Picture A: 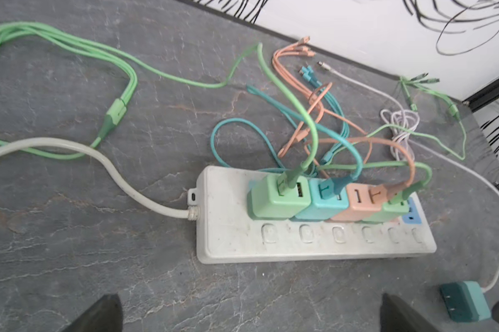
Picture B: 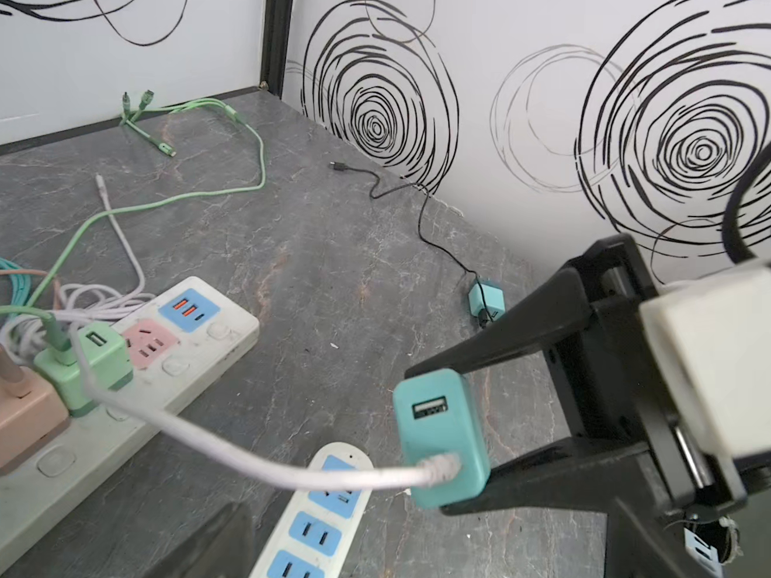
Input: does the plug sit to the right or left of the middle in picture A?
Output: Right
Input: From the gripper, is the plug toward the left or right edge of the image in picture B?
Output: Left
